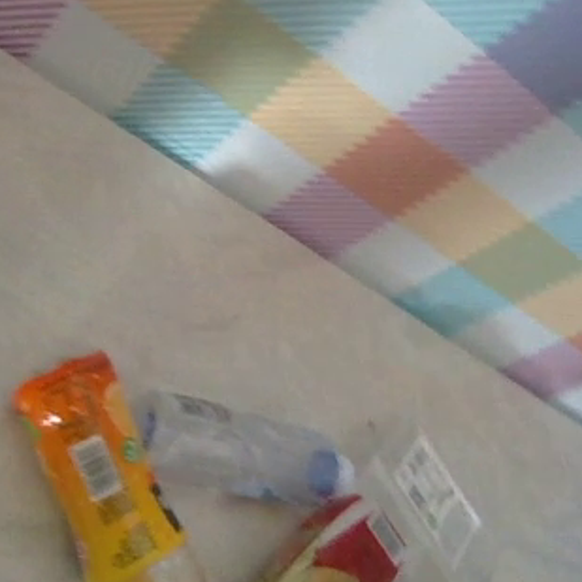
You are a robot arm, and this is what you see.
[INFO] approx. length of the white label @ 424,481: 84mm.
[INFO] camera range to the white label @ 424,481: 585mm.
